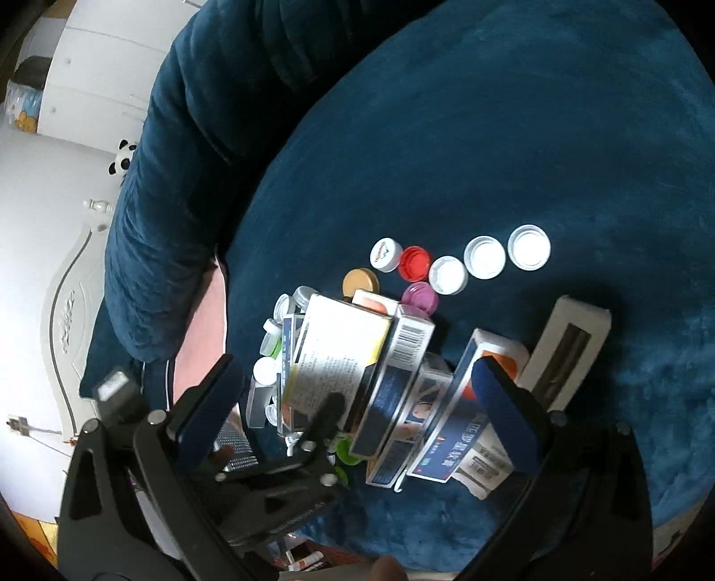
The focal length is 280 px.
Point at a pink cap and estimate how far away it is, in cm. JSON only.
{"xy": [421, 297], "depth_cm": 22.1}
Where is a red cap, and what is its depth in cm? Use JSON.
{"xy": [415, 263], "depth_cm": 22.8}
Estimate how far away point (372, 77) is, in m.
0.329
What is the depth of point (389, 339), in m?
0.186
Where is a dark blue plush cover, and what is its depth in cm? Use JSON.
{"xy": [513, 147], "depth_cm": 18.8}
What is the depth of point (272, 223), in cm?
44.1
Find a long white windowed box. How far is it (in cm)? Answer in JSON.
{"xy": [570, 353], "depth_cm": 10.8}
